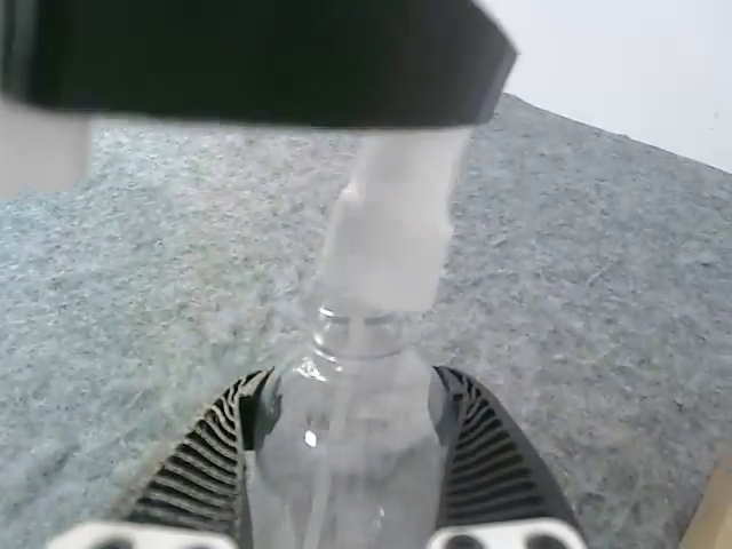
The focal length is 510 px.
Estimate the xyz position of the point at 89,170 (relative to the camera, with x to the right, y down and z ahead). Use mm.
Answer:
(-191, -70, 347)

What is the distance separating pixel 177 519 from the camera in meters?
0.078

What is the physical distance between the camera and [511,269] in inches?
11.16

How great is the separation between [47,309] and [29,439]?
7.4 cm

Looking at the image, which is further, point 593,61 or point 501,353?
point 593,61

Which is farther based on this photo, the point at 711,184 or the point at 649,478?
the point at 711,184

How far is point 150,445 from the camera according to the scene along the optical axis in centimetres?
22.3

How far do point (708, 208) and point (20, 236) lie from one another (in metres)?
0.419

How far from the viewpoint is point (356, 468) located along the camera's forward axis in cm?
11.1

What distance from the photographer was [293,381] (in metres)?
0.116

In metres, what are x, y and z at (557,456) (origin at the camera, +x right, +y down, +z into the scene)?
(0.076, 0.076, 0.217)

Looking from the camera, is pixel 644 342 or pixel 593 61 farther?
pixel 593 61

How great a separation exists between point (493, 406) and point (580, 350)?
6.37 inches

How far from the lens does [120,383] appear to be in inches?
9.54

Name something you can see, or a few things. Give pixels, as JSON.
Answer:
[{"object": "clear bottle", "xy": [343, 456]}]

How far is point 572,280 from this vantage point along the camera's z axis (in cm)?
27.9

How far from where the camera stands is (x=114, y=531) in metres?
0.069

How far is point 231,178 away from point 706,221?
29.6 centimetres
